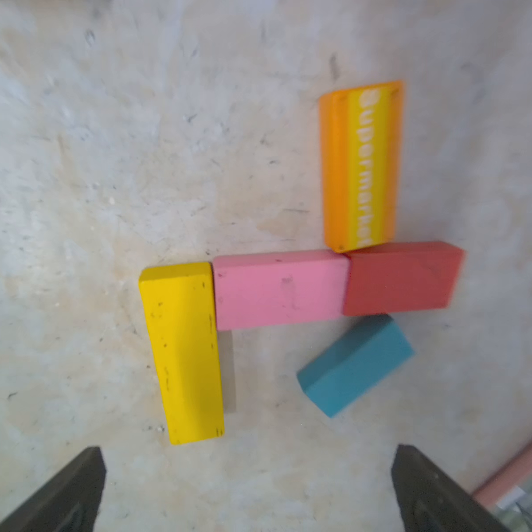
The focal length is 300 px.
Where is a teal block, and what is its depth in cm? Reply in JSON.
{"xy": [355, 364], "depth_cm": 15.5}
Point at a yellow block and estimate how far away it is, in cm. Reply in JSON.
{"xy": [185, 353], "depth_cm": 13.5}
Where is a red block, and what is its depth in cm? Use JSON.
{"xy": [402, 279], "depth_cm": 13.8}
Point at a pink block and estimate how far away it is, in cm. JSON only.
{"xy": [279, 289], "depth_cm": 12.9}
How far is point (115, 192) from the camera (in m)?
0.115
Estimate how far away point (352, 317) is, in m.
0.161
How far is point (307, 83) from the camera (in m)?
0.112
